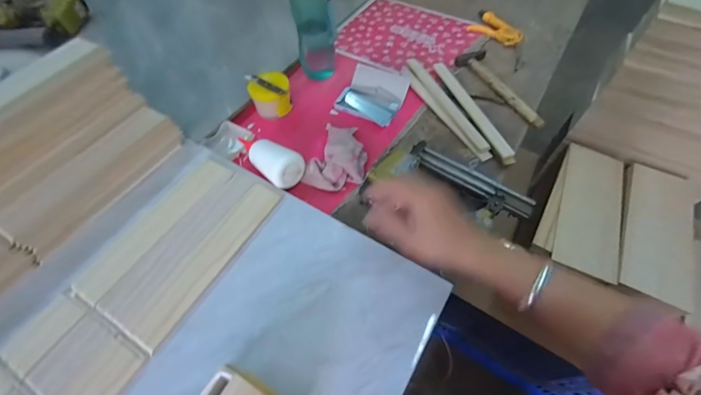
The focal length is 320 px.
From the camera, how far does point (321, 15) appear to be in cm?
61.1

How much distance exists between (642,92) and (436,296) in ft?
1.709

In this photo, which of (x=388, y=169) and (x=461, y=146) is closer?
(x=388, y=169)

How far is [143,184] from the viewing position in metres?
0.553

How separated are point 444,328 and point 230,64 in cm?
94.3

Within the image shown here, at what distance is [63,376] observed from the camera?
1.295ft

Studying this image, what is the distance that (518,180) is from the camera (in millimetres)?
929

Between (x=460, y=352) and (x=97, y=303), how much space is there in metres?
0.967

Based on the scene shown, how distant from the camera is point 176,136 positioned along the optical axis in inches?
22.77

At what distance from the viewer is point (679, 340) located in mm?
262

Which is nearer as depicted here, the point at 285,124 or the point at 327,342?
the point at 327,342

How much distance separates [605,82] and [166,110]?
83.9cm

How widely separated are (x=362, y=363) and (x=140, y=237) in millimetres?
384

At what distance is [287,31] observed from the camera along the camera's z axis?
812 mm

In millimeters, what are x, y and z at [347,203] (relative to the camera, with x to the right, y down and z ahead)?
(-6, 10, 539)

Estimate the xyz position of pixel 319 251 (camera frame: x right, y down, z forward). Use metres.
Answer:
(-0.046, 0.079, 0.472)

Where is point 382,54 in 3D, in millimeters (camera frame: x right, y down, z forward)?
(77, -342, 771)

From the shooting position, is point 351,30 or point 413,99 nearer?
point 413,99

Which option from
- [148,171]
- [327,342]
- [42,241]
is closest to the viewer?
[327,342]

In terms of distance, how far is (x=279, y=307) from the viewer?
43.6cm

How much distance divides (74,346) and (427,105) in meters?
0.681

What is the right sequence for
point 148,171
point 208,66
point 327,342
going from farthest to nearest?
point 208,66
point 148,171
point 327,342

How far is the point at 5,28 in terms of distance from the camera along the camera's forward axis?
0.786 metres
